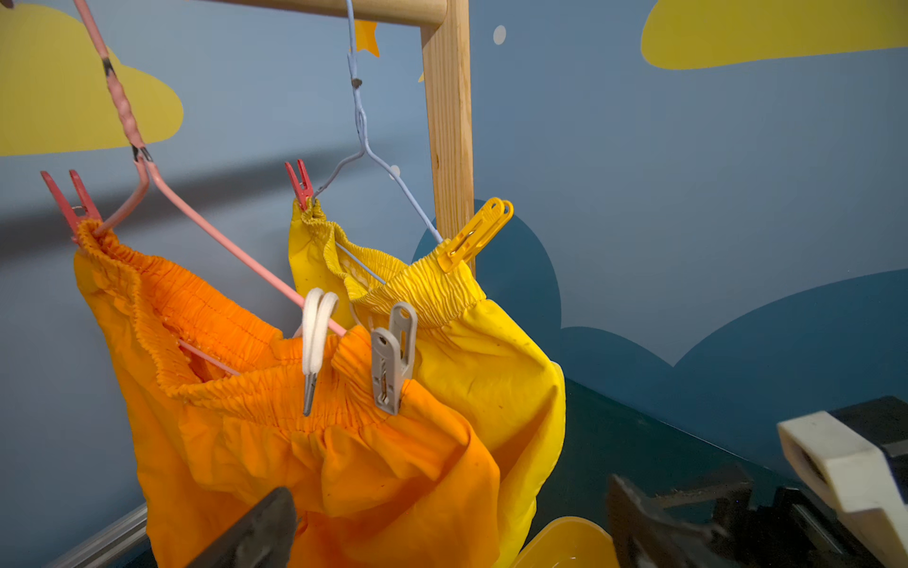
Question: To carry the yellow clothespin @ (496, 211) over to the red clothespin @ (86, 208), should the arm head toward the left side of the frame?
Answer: yes

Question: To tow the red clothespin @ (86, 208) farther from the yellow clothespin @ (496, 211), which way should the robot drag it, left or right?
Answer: left

